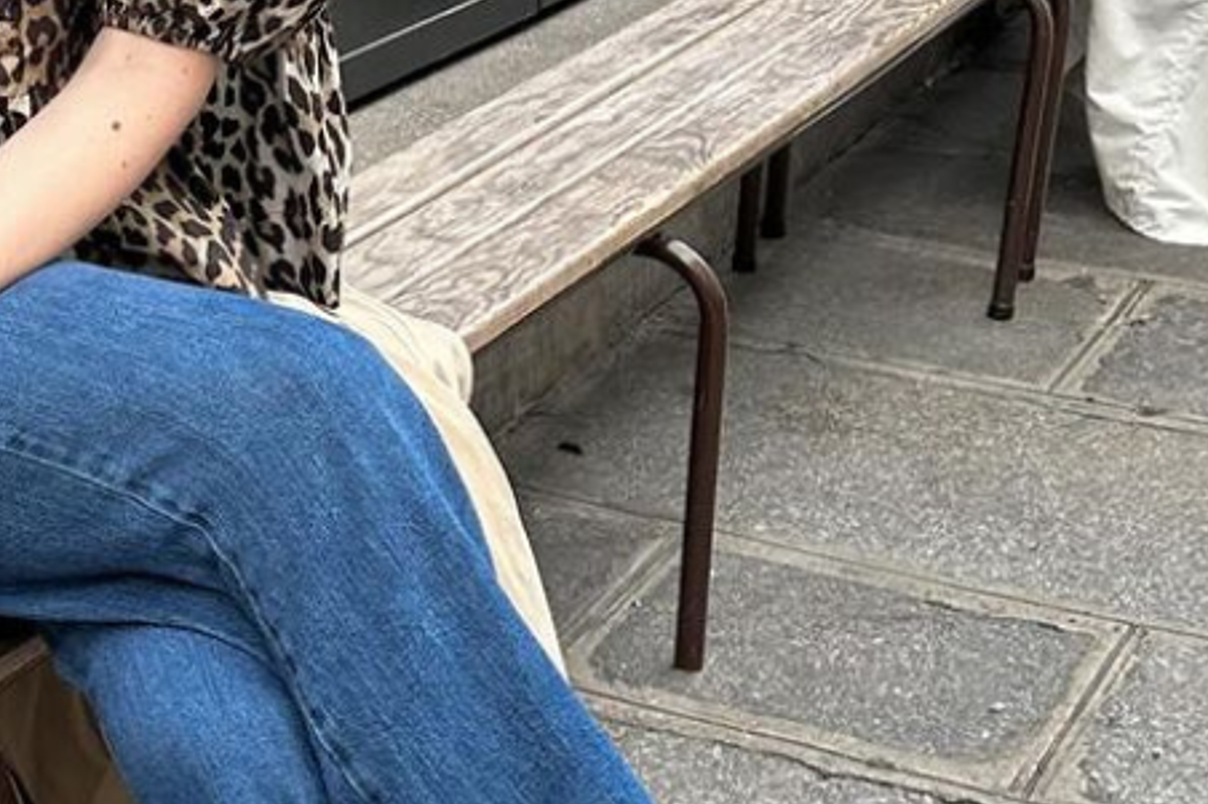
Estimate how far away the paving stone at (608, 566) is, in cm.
343.4
